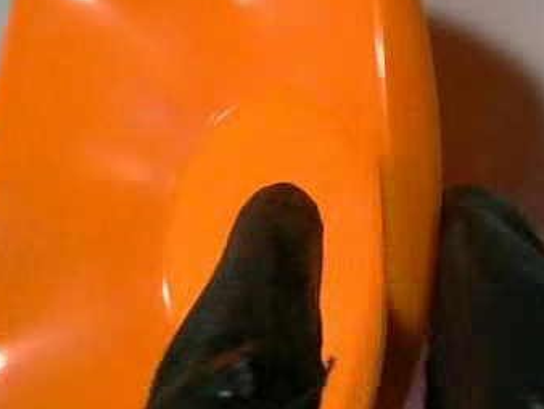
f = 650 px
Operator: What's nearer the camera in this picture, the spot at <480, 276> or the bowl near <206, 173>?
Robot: spot at <480, 276>
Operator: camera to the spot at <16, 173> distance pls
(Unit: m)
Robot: 0.224
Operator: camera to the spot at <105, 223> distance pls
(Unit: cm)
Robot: 22.6
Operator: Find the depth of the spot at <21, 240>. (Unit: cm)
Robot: 22.6
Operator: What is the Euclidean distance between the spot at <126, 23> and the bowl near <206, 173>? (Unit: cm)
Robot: 5.5
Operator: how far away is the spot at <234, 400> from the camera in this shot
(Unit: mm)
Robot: 66
